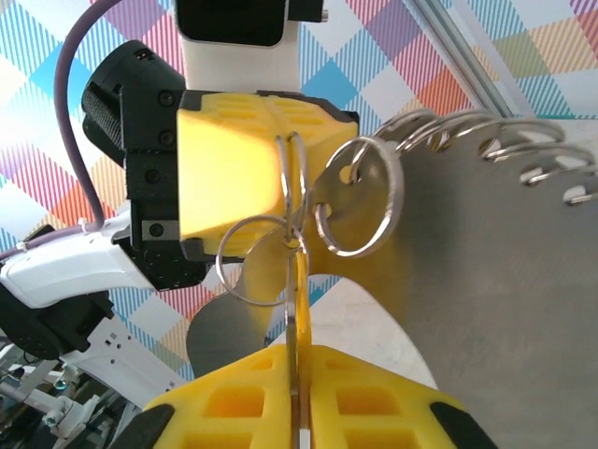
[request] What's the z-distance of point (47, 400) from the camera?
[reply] 1.198 m
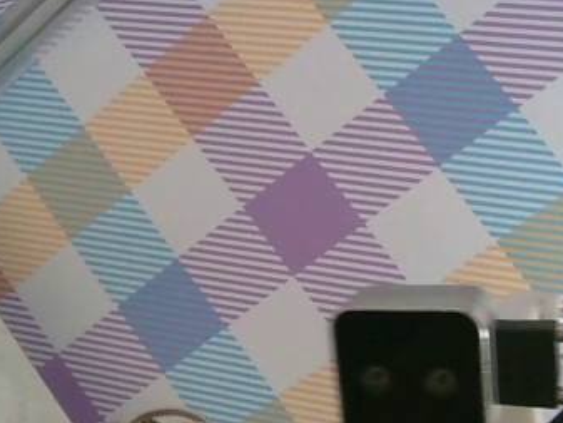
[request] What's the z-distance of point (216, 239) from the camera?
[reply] 0.677 m
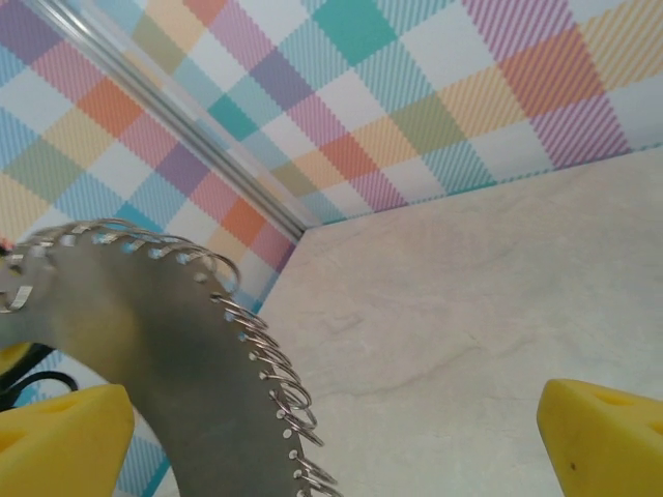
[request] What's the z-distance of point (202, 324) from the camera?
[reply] 0.147 m
